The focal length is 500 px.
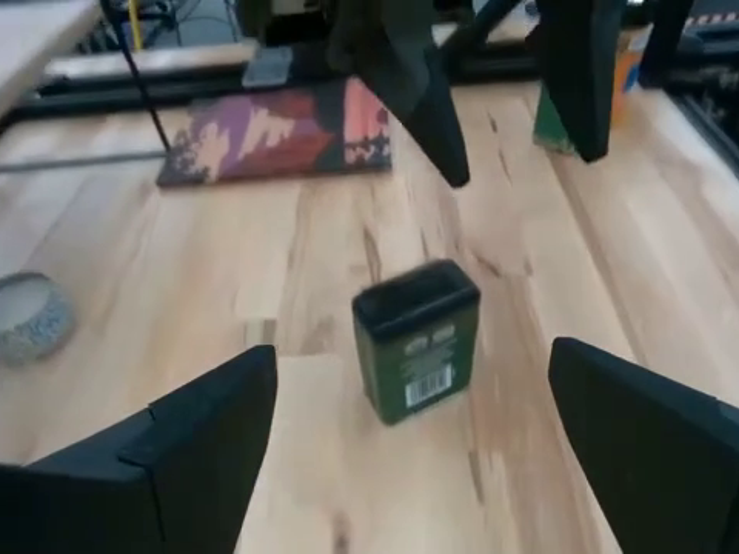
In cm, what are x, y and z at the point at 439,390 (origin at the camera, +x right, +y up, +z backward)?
(3.9, -6.2, -27.5)

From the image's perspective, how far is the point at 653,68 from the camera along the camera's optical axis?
0.526 meters

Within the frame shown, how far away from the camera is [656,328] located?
1.008ft

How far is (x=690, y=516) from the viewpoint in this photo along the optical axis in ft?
0.215

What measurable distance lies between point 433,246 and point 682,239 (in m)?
0.180

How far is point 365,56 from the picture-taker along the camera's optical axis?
0.202 metres

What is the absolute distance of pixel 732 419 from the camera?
69 mm

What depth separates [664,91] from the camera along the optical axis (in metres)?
0.509

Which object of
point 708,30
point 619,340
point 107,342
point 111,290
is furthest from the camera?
point 708,30

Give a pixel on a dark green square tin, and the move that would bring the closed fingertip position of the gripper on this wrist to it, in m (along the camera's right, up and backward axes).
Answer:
[414, 342], offset (0.011, -0.010, -0.123)

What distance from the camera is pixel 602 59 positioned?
19.6cm

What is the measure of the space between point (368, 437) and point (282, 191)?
0.245 meters

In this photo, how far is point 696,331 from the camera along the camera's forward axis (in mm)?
304

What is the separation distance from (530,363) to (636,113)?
1.072ft

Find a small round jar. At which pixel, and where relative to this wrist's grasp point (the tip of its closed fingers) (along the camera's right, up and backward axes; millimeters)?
[17,314], offset (-234, -4, -204)

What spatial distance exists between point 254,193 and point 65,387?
8.41 inches

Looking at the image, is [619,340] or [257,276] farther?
[257,276]

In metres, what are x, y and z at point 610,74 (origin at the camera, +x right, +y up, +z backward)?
(0.096, 0.080, -0.197)

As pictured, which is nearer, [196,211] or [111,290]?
[111,290]
